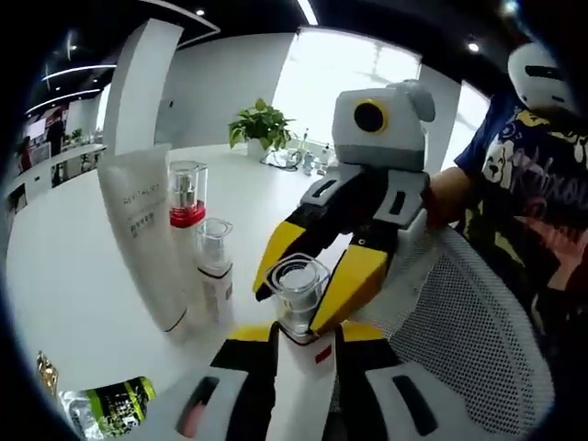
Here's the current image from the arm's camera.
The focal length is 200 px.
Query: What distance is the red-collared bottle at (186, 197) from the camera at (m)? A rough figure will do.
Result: Close to 0.14 m.
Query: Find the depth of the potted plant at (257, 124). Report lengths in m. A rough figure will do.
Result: Its depth is about 0.96 m.
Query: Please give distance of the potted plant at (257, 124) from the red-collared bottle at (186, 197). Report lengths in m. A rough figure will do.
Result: 1.02 m
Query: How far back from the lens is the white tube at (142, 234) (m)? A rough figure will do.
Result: 0.10 m from the camera.
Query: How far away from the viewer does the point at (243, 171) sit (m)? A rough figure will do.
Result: Somewhere near 0.79 m.
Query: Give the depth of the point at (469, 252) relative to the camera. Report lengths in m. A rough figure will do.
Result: It's 0.17 m away.
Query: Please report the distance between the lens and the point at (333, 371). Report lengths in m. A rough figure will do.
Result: Approximately 0.18 m.
